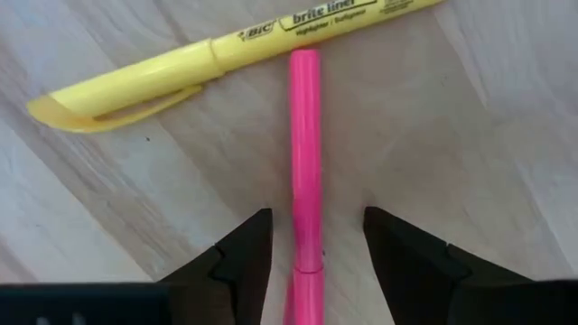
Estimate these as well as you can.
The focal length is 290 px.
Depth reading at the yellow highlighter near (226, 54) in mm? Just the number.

84

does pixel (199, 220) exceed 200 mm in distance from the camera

No

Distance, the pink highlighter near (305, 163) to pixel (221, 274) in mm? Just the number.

42

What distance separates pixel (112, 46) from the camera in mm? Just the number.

90

